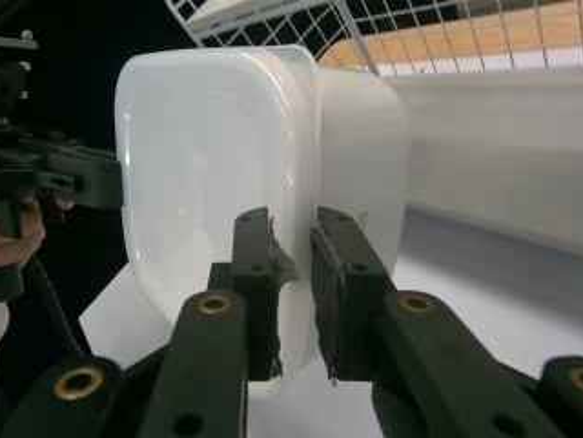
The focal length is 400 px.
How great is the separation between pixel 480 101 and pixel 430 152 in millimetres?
63

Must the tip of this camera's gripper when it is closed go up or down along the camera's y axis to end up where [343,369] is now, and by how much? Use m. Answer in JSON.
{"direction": "down", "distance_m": 0.023}

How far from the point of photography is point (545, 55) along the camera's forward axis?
13.48 inches

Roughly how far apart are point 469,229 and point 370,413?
0.147m

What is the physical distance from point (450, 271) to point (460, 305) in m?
0.028

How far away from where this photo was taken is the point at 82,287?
1.131m

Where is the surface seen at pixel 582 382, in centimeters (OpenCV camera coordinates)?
(3.9, 2.2, 5.6)

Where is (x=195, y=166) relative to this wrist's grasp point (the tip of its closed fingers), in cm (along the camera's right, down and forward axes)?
(-3.7, -2.7, 4.0)

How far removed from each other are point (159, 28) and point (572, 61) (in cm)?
105.2

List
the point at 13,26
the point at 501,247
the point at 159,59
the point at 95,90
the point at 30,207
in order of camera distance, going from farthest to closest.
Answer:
1. the point at 95,90
2. the point at 13,26
3. the point at 501,247
4. the point at 30,207
5. the point at 159,59

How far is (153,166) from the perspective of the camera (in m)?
0.175

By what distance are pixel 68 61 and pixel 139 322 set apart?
849mm

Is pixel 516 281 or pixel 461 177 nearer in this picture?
pixel 516 281

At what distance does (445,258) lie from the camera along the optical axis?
29.6 cm

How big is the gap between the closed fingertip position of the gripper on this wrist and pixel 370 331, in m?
0.043

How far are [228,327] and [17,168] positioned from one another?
7.09 inches

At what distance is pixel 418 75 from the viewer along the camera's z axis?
16.77 inches

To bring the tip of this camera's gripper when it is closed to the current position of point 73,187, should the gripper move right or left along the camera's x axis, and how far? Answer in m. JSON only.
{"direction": "left", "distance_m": 0.107}

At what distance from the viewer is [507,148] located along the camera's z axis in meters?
0.308

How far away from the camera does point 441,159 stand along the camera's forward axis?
1.103 ft

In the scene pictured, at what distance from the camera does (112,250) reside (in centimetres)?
115.3

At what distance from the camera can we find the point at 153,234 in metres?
0.185

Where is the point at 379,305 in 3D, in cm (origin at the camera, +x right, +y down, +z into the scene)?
(1.6, 1.6, 7.5)

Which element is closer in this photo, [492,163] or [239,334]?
[239,334]

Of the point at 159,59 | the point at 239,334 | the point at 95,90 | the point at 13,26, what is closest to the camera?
the point at 239,334

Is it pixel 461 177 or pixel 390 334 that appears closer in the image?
pixel 390 334

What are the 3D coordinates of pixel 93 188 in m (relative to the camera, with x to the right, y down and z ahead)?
(-0.099, -0.015, 0.189)
